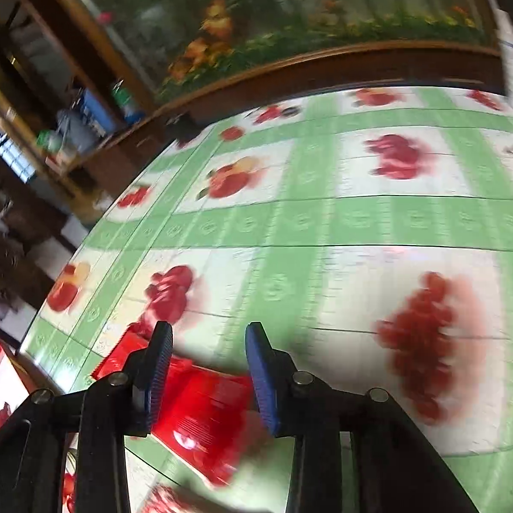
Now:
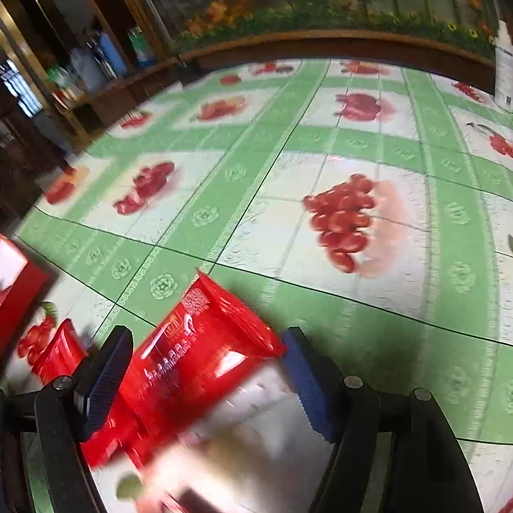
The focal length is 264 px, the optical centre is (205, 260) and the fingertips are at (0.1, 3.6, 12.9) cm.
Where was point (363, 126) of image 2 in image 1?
[411, 187]
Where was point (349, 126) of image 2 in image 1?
[396, 190]
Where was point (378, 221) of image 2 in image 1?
[460, 343]
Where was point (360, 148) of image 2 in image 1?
[420, 227]
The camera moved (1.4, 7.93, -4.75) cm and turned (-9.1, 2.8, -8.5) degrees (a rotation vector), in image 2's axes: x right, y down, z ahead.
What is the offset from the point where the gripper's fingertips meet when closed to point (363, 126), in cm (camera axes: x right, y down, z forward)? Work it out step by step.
Match in image 1: (411, 187)
Lens distortion: too large to triangulate
Depth by eye ≈ 21.8 cm
Right of the camera ≈ 16.9 cm
Down from the camera ≈ -14.3 cm
Offset = (right, down, depth) - fingertips = (16.9, -14.3, 21.8) - (0.1, 3.6, 12.9) = (16.8, -17.9, 8.9) cm
Would the fingertips close on that exact spot? no
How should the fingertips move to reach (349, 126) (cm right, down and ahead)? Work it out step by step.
Match in image 1: (396, 190)
Lens distortion: too large to triangulate
Depth by eye ≈ 22.5 cm
Right of the camera ≈ 15.4 cm
Down from the camera ≈ -14.3 cm
Offset = (right, down, depth) - fingertips = (15.4, -14.3, 22.5) - (0.1, 3.6, 12.9) = (15.3, -17.9, 9.6) cm
Would the fingertips close on that exact spot? no
